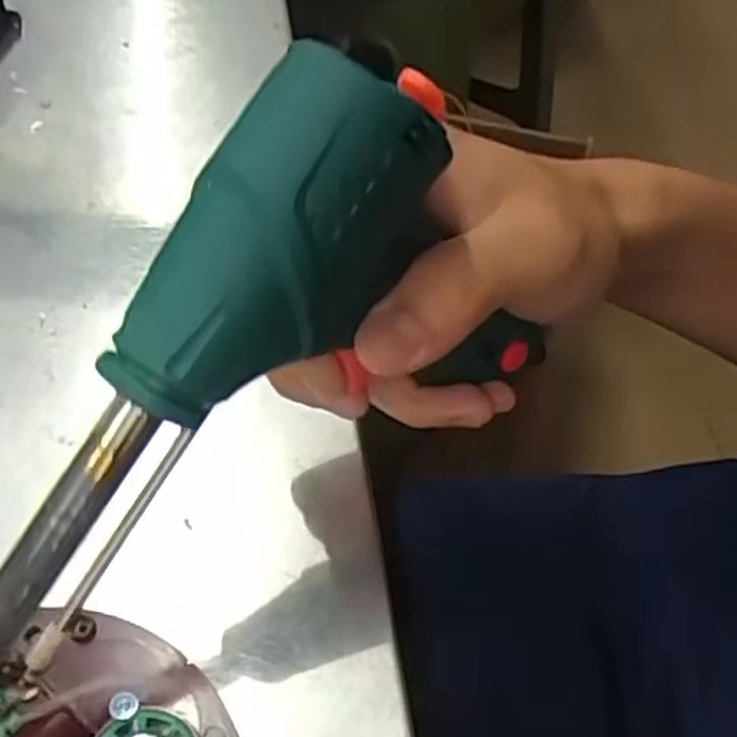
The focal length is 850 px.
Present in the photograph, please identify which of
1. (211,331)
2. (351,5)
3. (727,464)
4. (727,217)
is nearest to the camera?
(211,331)

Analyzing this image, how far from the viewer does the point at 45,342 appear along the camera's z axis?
1.059 ft

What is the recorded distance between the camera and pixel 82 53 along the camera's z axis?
0.435m

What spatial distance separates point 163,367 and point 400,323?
0.197 feet

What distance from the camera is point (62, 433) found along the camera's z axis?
0.977 ft

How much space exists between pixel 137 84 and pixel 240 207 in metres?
0.273

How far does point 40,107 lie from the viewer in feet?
1.350

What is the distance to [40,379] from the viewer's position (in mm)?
313

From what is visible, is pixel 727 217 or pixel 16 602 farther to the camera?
pixel 727 217

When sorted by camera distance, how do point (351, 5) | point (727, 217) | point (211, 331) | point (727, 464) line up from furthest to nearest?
point (351, 5) > point (727, 464) > point (727, 217) > point (211, 331)

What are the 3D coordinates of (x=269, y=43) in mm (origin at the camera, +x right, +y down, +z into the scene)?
(-50, -163, 449)

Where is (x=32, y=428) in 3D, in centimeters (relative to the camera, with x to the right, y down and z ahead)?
(-11.8, 2.2, 29.9)

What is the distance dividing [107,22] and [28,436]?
25.3 cm

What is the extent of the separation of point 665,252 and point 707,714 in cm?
22.9

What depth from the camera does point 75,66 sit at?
42.8cm

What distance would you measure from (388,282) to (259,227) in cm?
4.4

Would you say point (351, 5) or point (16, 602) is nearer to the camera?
point (16, 602)

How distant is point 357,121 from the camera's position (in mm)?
177

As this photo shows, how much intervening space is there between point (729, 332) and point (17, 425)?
28.5 cm

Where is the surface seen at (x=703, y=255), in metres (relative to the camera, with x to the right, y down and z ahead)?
(0.119, -0.039, 0.304)

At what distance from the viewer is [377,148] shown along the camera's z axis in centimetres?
18.0

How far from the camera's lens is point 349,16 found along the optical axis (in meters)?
1.071
